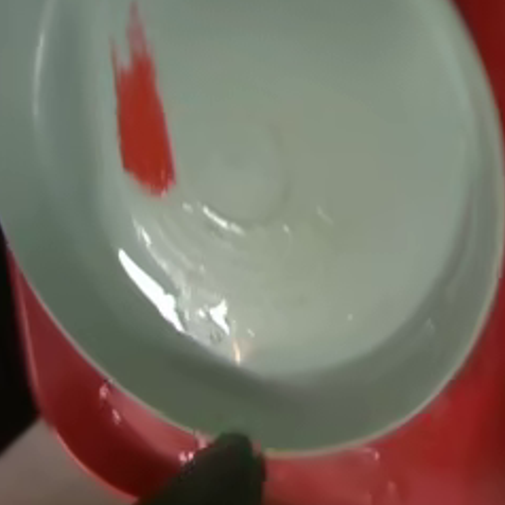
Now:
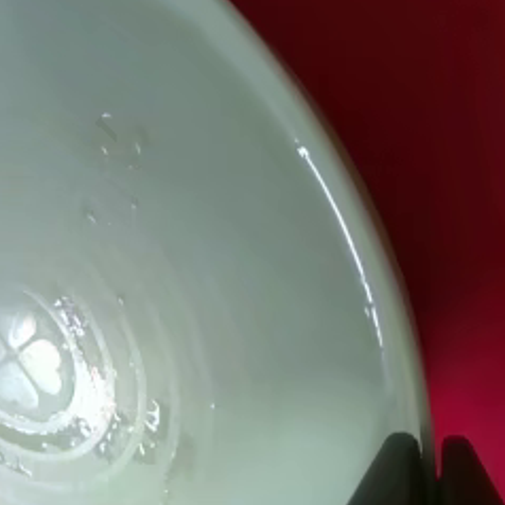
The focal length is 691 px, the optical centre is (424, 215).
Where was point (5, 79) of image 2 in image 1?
[257, 25]
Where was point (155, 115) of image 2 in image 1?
[350, 50]
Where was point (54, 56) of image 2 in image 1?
[291, 13]
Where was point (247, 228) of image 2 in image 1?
[398, 117]
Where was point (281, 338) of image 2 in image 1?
[411, 181]
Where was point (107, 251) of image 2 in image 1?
[309, 129]
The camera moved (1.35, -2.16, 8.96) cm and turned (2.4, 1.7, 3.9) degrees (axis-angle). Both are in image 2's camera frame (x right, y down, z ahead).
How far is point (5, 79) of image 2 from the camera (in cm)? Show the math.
Same point in image 1: (257, 25)
Lens distortion: small
Without the rotation = (257, 25) rotated by (-2.4, -1.7, -3.9) degrees = (225, 67)
Parallax in x = 225 - 5 = 220 px
Pixels from centre = 225 - 424 = -199 px
Depth = (focal length × move right - pixels from centre × move ahead) / parallax = (691 × 1.35 - (-199) × 8.96) / 220 = (932.85 - (-1783.04)) / 220 = 2715.89 / 220 = 12.3 cm
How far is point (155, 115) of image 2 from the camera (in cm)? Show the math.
Same point in image 1: (350, 50)
Lens distortion: small
Without the rotation = (350, 50) rotated by (-2.4, -1.7, -3.9) degrees = (320, 86)
Parallax in x = 320 - 155 = 165 px
Pixels from centre = 320 - 424 = -104 px
Depth = (focal length × move right - pixels from centre × move ahead) / parallax = (691 × 1.35 - (-104) × 8.96) / 165 = (932.85 - (-931.84)) / 165 = 1864.69 / 165 = 11.3 cm
